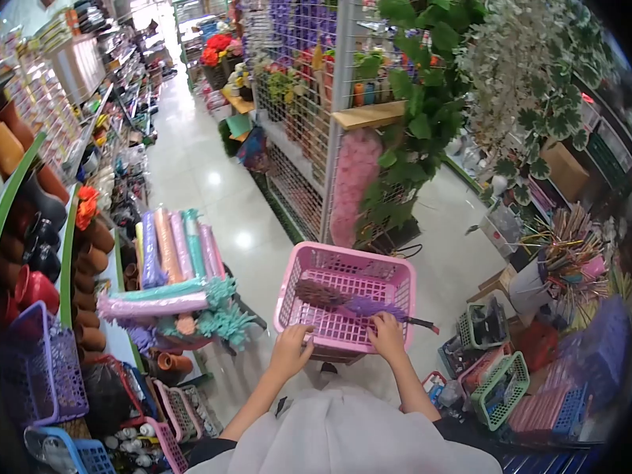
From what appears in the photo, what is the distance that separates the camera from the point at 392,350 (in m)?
0.49

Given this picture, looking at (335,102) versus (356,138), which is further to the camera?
(356,138)

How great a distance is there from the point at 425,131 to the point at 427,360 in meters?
1.36

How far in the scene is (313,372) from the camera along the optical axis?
1.23m

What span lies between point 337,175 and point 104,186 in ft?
4.83

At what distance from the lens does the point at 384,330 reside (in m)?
0.54

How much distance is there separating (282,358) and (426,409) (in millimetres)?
327

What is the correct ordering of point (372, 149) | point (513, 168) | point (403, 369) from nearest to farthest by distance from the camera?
point (403, 369) < point (513, 168) < point (372, 149)

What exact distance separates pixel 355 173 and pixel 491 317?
1333 millimetres

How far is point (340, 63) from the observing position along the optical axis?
1.751 ft

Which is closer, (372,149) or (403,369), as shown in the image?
(403,369)

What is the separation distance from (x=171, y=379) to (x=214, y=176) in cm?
631.7

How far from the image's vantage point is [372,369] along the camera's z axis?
126.9cm

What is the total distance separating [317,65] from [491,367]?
169.3 centimetres

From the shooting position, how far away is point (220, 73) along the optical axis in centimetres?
162.0

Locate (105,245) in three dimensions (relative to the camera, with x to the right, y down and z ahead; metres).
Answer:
(-1.053, 0.048, 0.875)

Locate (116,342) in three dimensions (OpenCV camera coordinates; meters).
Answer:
(-1.105, 0.608, 0.914)

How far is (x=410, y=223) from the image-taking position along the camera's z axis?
1.82 metres

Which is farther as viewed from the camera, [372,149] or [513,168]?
[372,149]

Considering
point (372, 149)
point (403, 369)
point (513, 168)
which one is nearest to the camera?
point (403, 369)

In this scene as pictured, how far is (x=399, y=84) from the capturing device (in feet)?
1.75

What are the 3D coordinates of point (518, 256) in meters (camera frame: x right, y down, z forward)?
(1.708, 0.166, 1.488)

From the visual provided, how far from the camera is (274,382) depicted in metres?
0.42
